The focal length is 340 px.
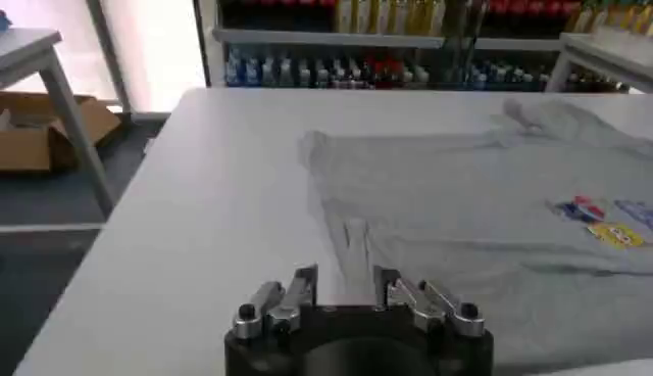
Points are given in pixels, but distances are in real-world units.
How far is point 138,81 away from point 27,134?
1.964ft

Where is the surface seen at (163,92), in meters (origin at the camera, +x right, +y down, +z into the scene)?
(-0.950, -0.578, 1.941)

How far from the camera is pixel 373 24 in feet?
4.223

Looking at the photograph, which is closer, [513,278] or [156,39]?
[513,278]

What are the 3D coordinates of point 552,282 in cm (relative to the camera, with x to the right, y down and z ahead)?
(20.3, 8.1, 30.1)

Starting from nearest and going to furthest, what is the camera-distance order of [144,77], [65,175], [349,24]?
1. [349,24]
2. [65,175]
3. [144,77]

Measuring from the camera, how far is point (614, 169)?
47.3cm

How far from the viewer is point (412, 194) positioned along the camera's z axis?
401mm

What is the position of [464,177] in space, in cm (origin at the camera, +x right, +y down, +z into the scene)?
(17.8, -1.9, 43.6)

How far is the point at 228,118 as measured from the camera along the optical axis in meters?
0.532

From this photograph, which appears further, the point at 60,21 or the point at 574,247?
the point at 60,21

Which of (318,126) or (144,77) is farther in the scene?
(144,77)

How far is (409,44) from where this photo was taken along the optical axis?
1.316 meters

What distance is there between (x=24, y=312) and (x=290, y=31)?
1.296 m

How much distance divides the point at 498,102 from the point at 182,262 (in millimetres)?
622

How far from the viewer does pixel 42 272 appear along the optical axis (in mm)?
1202

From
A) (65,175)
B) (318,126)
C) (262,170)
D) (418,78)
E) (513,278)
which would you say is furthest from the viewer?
(65,175)

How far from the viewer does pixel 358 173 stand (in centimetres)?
43.2

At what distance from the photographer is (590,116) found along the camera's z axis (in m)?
0.598

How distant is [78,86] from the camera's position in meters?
1.909

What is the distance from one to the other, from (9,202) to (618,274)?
6.615 ft

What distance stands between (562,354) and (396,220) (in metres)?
0.178

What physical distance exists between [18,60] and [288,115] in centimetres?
66.4
